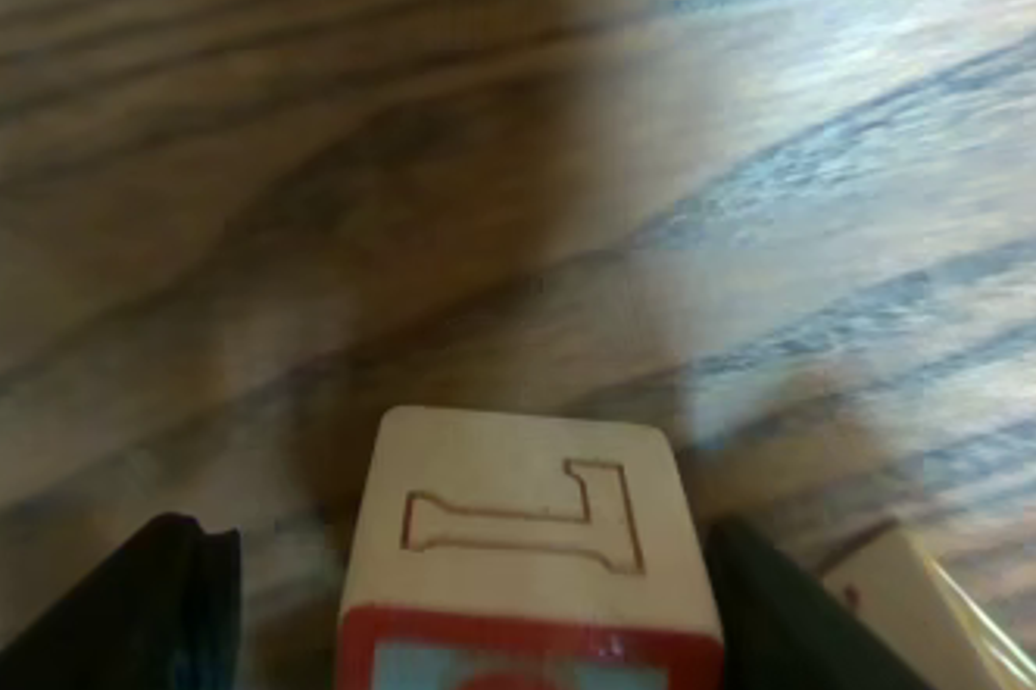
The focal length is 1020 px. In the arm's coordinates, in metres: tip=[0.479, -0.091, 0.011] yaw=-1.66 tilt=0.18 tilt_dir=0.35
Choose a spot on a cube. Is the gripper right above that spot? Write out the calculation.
Cube: at (532, 632)
Where the gripper would land: (417, 573)
Error right in the image ≈ 0.010 m
Error up in the image ≈ 0.008 m (as if seen from straight overhead; perspective puts the point's pixel below the landing spot)
Image right, in the arm's axes = (cos(yaw), sin(yaw)) = (cos(-1.66), sin(-1.66)) = (-0.089, -0.996)
Image up, in the arm's axes = (-sin(yaw), cos(yaw)) = (0.996, -0.089)
Move = error right × image right + error up × image up = 0.010 × (-0.089, -0.996) + 0.008 × (0.996, -0.089) = (0.007, -0.011) m
Goal = tip + move = (0.479, -0.091) + (0.007, -0.011) = (0.486, -0.102) m
Length of the move = √(0.007² + (-0.011)²) = 0.013 m
Lined up (within 0.02 m)? 0.013 < 0.02, so yes
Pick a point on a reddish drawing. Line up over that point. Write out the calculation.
Reddish drawing: at (594, 535)
Where the gripper would land: (417, 573)
Error right in the image ≈ 0.016 m
Error up in the image ≈ 0.009 m
Image right, in the arm's axes = (cos(yaw), sin(yaw)) = (cos(-1.66), sin(-1.66)) = (-0.089, -0.996)
Image up, in the arm's axes = (-sin(yaw), cos(yaw)) = (0.996, -0.089)
Move = error right × image right + error up × image up = 0.016 × (-0.089, -0.996) + 0.009 × (0.996, -0.089) = (0.008, -0.017) m
Goal = tip + move = (0.479, -0.091) + (0.008, -0.017) = (0.487, -0.108) m
Length of the move = √(0.008² + (-0.017)²) = 0.019 m
Lined up before moving (within 0.02 m)? 0.019 < 0.02, so yes
